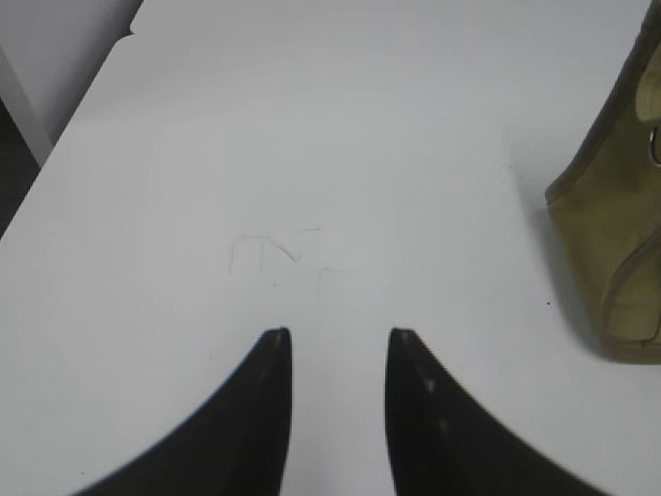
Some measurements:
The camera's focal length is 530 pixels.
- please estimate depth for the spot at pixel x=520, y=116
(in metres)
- Roughly 0.41 m.
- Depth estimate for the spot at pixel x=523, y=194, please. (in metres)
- Roughly 0.36 m.
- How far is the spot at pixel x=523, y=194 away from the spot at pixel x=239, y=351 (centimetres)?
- Roughly 21 cm.
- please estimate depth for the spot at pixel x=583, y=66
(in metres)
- Roughly 0.45 m.
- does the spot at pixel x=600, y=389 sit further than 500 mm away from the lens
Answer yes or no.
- No.
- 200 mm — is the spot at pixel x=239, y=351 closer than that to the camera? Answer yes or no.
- No.
